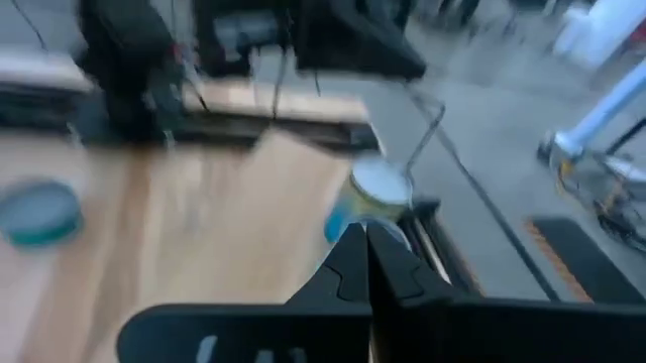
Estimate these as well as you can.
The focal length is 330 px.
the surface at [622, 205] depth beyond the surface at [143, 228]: 2.010 meters.
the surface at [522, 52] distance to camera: 4.377 meters.
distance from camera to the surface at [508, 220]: 1.935 meters.
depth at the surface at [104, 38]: 0.334 meters.
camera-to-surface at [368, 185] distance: 0.305 meters.
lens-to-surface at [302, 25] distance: 0.190 meters.
